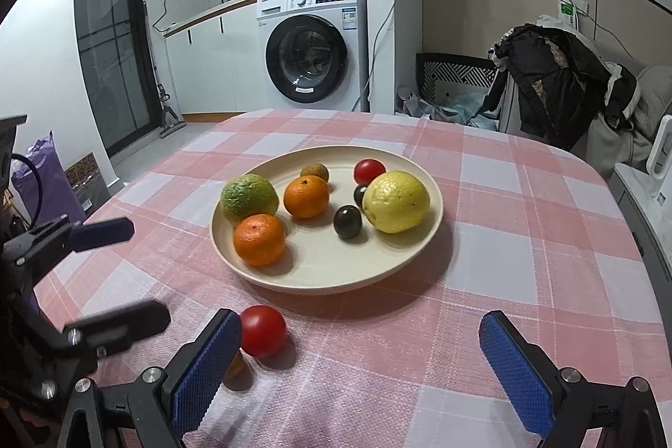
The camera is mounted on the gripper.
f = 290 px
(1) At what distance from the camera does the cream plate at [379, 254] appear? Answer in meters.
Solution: 0.215 meters.
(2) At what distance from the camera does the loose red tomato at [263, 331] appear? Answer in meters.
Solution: 0.146 meters.
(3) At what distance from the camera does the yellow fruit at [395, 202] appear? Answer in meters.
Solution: 0.201 meters.
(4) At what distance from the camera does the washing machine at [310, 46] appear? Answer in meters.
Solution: 1.313 meters.
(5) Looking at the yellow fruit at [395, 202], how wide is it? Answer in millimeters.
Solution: 49 millimeters.
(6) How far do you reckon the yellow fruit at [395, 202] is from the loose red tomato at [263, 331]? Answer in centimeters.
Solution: 12.2 centimeters.
